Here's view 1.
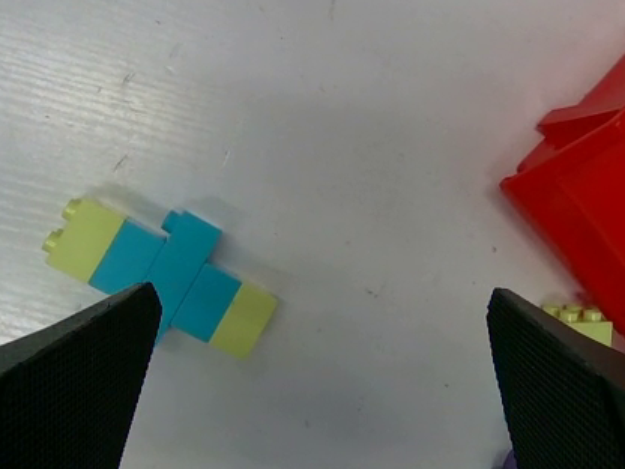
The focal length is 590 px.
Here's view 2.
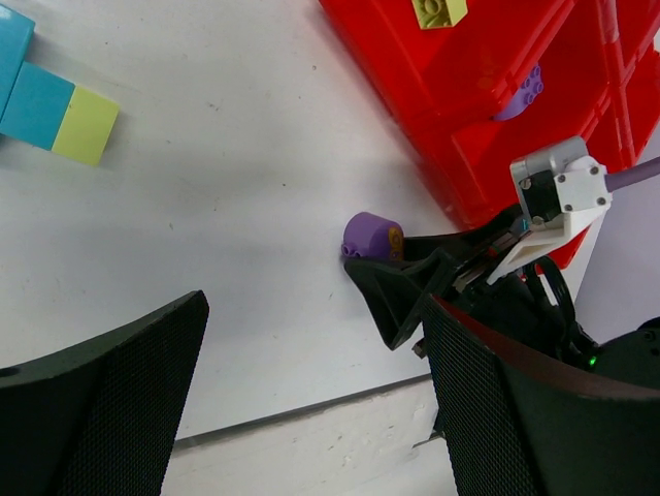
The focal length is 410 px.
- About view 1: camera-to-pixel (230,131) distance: 11.6 inches.
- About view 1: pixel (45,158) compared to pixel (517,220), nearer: Pixel (45,158).
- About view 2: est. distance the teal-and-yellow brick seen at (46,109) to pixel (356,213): 8.6 inches.
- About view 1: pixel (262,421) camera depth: 12.1 inches.
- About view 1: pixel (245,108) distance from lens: 11.6 inches.
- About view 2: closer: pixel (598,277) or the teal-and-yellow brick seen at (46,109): The teal-and-yellow brick seen at (46,109).
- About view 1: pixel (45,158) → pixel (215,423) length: 6.0 inches.
